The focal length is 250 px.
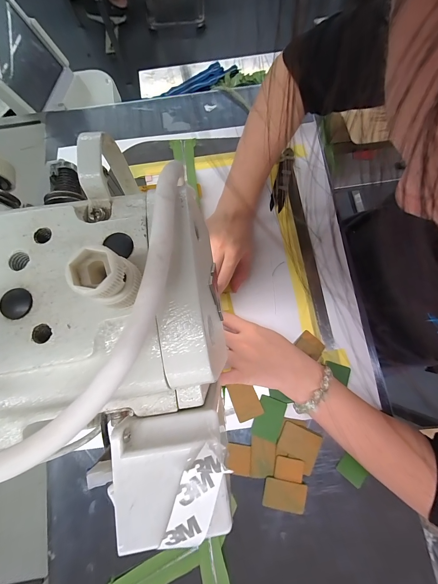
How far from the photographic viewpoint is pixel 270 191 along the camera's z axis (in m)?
0.39

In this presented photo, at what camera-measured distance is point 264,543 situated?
0.986 ft

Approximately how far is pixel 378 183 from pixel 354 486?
28.89 inches

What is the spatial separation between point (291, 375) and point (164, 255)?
24.7cm

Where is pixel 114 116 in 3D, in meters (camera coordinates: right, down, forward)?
(-0.180, -0.303, 0.427)

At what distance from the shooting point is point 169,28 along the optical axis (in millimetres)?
1527

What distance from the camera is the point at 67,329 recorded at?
9.6 centimetres

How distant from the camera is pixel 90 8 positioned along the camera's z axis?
162.7cm

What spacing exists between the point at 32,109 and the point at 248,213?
0.51 meters

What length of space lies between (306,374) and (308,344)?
0.07 meters

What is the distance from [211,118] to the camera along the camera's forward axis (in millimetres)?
425

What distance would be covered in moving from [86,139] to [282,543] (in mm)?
447

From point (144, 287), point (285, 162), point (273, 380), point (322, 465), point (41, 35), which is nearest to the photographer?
point (144, 287)

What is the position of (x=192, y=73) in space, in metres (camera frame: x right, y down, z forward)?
(-0.085, -0.698, 0.789)

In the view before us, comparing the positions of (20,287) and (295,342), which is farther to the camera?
(295,342)

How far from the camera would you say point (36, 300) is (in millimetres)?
99

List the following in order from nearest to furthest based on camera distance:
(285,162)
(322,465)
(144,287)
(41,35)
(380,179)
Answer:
(144,287) < (322,465) < (285,162) < (41,35) < (380,179)

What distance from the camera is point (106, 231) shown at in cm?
10.4

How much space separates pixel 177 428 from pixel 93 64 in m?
2.37

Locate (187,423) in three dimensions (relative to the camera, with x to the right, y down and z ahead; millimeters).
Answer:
(-14, 57, 107)

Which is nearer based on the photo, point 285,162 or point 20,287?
point 20,287

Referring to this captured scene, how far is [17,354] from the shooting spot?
0.09 meters

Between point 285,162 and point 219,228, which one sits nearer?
point 219,228
